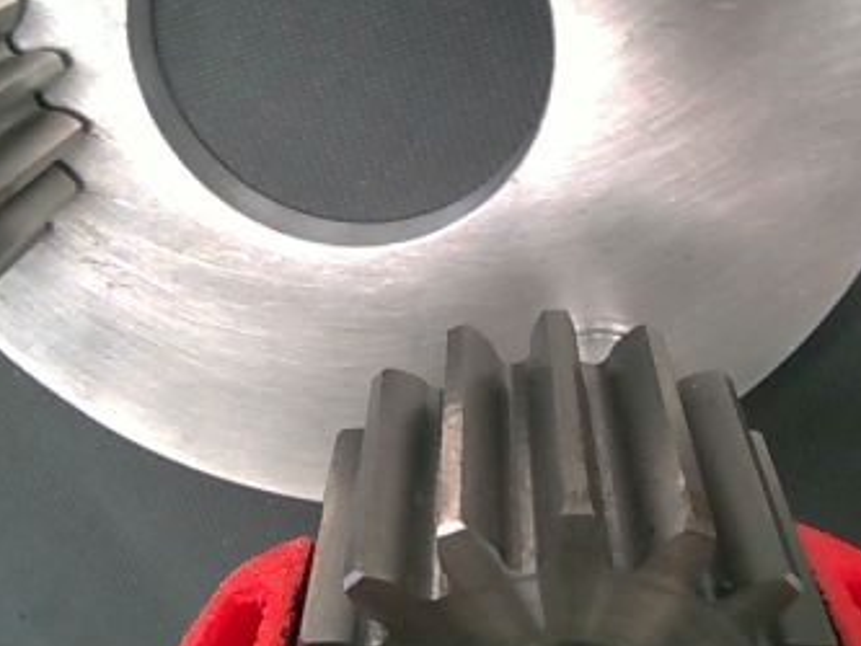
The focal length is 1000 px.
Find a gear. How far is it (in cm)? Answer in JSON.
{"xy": [564, 621], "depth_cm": 7.6}
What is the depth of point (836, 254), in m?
0.119
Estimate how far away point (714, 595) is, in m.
0.075
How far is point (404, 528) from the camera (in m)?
0.079
